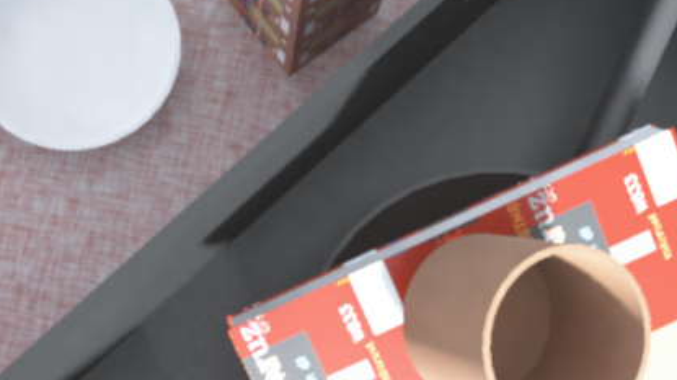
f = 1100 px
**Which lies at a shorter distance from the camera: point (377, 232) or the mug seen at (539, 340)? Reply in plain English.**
Going with the mug seen at (539, 340).

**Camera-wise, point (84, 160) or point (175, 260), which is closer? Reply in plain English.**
I'd say point (175, 260).

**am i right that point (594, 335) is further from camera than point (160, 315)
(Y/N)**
N

